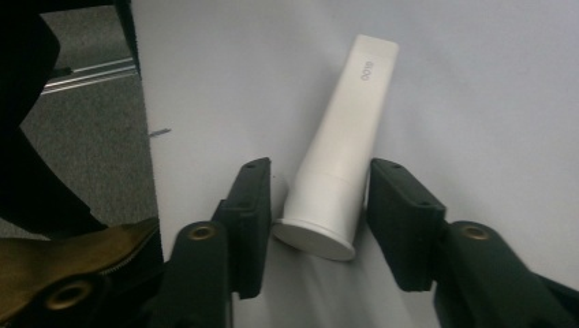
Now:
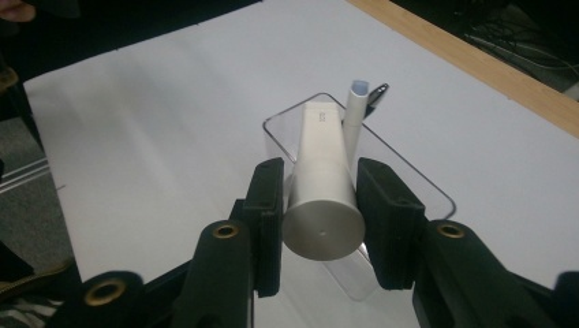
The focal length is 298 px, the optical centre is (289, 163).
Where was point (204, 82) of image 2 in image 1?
out of view
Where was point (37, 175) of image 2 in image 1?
[111, 77]
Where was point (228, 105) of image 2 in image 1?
[537, 31]
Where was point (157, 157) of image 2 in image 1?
[387, 117]
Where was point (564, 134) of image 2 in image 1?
out of view
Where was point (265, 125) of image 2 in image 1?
out of view
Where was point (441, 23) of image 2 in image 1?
out of view
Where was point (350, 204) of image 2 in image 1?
moved
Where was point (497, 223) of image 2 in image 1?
out of view
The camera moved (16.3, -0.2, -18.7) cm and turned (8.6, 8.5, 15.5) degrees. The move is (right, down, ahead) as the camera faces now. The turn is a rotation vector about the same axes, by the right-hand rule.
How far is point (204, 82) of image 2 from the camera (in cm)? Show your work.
Same point in image 1: out of view, so can't triangulate
Depth by eye ~ 39.8 cm
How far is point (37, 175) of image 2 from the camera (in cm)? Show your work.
Same point in image 1: (111, 77)
Lens distortion: small
With the camera's turn undone = (111, 77) rotated by (-8.6, -8.5, -15.5) degrees = (37, 177)
Disparity in y = 177 - 175 = 2 px, too small to triangulate
Depth by eye ~ 108.0 cm
